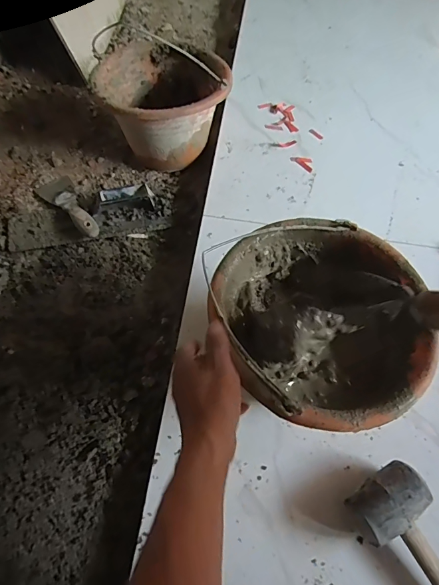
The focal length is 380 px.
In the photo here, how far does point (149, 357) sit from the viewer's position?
0.592m

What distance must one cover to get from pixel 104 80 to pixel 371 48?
29.41 inches

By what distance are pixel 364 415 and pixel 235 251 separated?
227 mm

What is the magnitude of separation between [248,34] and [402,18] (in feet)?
1.656

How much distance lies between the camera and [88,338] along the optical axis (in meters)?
0.619

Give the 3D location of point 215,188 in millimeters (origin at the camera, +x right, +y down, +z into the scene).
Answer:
(-8, -200, 727)

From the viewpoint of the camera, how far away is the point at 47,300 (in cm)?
66.0

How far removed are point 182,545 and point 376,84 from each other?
1047 millimetres

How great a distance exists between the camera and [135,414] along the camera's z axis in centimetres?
53.9

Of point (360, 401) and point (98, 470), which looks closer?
point (360, 401)

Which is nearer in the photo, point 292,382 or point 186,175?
point 292,382

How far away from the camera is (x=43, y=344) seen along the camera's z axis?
24.30 inches

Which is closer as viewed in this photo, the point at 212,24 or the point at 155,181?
the point at 155,181

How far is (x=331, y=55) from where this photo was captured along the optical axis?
993 mm

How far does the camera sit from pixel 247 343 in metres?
0.451

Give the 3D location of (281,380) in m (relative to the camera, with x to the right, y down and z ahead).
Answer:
(0.071, 0.100, 0.431)

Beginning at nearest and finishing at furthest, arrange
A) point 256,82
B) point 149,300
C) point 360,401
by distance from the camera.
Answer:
1. point 360,401
2. point 149,300
3. point 256,82

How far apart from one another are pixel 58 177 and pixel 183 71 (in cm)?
34.5

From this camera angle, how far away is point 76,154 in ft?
2.706

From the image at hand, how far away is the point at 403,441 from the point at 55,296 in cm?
59.2

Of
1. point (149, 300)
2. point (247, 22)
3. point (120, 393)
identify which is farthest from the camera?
point (247, 22)

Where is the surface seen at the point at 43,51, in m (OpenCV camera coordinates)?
(-0.461, -0.631, 0.991)

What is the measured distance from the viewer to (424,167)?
790 mm
